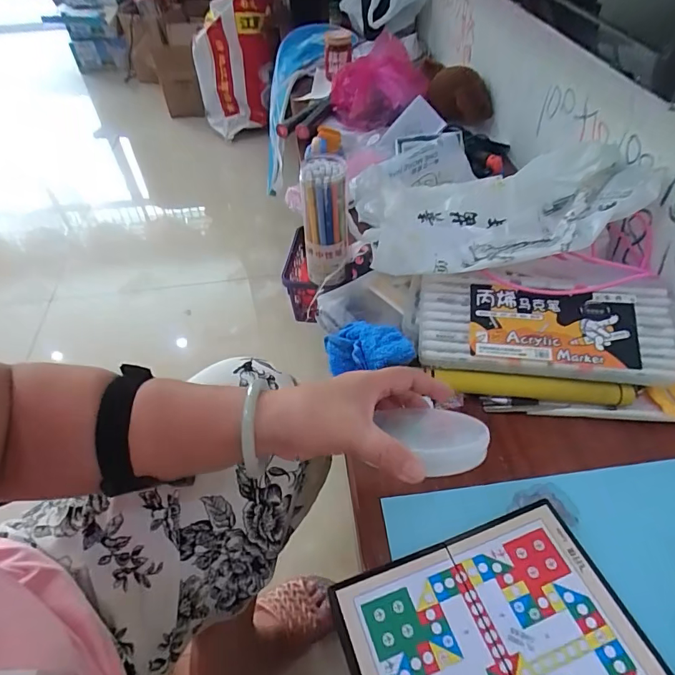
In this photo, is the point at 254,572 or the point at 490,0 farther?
the point at 490,0

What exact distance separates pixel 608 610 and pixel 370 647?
0.634 feet

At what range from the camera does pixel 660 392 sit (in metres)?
0.489

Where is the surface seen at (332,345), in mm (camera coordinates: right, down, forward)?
(-6, 9, 534)

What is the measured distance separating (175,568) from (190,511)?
50 millimetres

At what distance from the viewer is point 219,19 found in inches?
54.76

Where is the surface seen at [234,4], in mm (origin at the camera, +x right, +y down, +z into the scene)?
(-323, -1048, 1410)

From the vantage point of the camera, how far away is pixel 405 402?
0.389 meters

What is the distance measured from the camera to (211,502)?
40.0 centimetres

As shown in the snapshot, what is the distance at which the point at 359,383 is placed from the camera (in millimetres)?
325

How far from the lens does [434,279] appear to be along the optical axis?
0.528 m

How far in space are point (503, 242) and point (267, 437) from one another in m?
0.380

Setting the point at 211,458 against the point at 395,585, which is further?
the point at 395,585

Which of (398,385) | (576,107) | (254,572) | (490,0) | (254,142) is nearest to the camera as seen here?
(398,385)

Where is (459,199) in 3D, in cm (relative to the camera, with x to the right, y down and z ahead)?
(16.7, -18.9, 61.4)

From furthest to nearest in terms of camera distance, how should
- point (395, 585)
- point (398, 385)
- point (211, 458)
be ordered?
point (395, 585), point (398, 385), point (211, 458)

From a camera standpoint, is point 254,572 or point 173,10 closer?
point 254,572

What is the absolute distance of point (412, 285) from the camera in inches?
23.03

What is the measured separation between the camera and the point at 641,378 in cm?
47.5

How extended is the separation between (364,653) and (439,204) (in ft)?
1.709

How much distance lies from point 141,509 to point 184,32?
5.868ft

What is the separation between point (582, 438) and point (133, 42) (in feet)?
6.849

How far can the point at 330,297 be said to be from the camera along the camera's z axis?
588 millimetres
